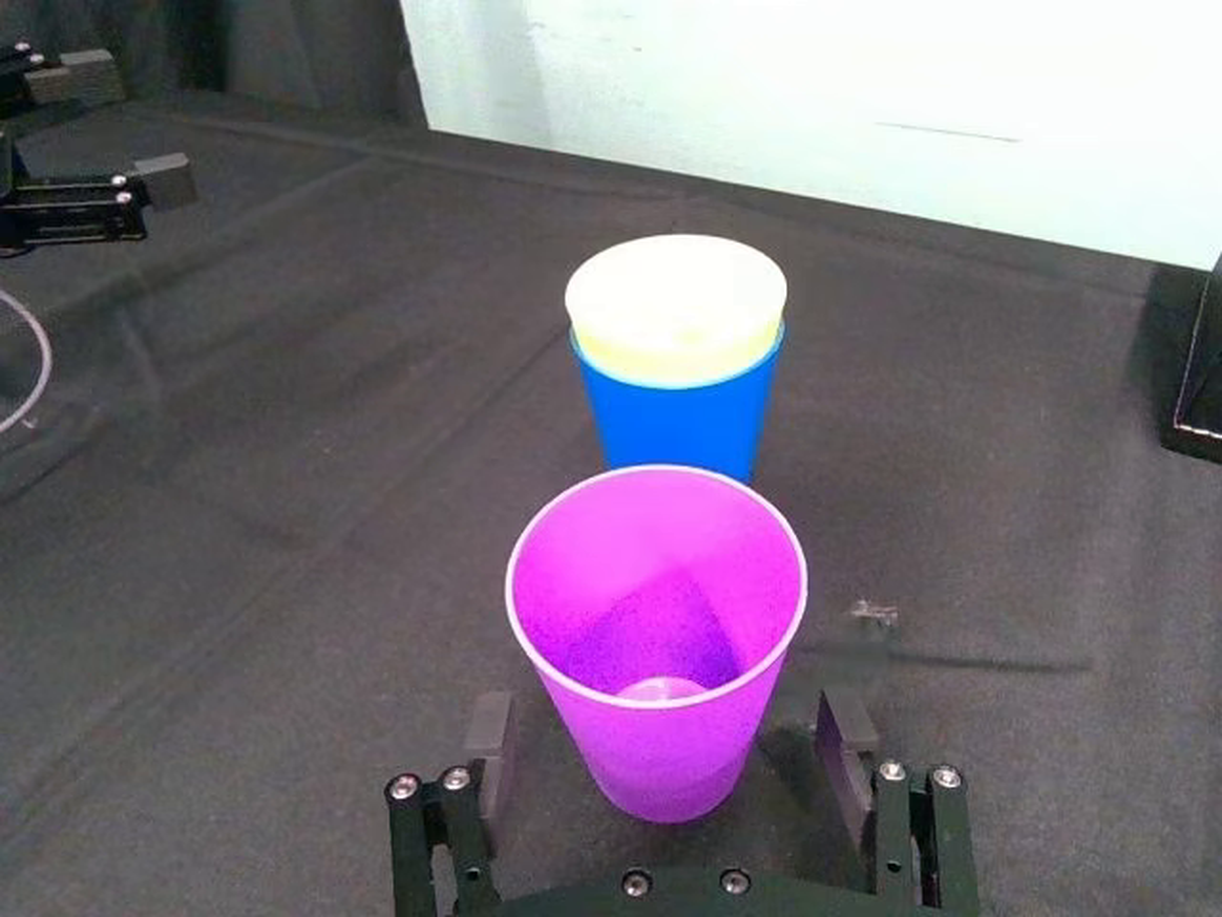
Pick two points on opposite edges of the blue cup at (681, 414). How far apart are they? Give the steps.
Real size ≈ 5.2 cm
Edges: (594, 417), (764, 412)
Size in the image = √((764 - 594)² + (417 - 412)²) = 170 px
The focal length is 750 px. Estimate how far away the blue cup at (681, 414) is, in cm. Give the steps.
Distance from the camera = focal length × real size / size in the image = 750 × 5.2 / 170 = 22.9 cm
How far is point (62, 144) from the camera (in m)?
0.630
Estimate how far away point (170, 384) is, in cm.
36.5
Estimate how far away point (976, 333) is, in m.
0.348
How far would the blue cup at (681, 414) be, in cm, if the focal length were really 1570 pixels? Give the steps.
Distance from the camera = focal length × real size / size in the image = 1570 × 5.2 / 170 = 48.0 cm
